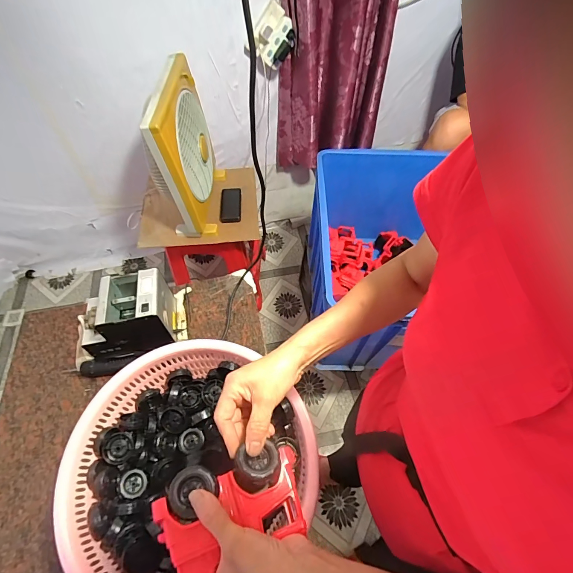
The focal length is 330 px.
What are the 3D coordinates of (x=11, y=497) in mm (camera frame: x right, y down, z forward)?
(-512, 393, 612)

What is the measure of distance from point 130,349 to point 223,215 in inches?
24.62

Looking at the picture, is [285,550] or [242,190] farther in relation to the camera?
[242,190]

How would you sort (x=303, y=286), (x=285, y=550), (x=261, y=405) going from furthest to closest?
(x=303, y=286) → (x=261, y=405) → (x=285, y=550)

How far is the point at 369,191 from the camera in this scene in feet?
3.944

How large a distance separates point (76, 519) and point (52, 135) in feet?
4.332

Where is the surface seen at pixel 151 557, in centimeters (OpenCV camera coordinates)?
(-20.2, 40.7, 49.6)

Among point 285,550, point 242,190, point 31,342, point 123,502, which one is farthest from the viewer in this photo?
point 242,190

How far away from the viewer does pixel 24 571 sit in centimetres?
55.0

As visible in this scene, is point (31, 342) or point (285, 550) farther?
point (31, 342)

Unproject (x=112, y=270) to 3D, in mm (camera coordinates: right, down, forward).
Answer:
(-907, -84, 1730)

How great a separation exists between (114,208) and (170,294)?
98.3 cm

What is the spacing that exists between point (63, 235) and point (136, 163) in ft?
1.659

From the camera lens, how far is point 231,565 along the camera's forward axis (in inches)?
11.58

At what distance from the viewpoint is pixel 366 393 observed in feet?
1.543

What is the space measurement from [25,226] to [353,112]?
1.526m

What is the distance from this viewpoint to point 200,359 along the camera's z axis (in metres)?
0.637

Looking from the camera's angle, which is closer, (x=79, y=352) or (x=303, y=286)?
(x=79, y=352)

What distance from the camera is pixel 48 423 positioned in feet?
2.247

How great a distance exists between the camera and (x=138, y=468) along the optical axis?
1.865 ft

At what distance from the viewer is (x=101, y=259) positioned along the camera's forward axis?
174.0 cm

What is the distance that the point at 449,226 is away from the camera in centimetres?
27.7

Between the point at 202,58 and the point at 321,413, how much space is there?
1.382 meters
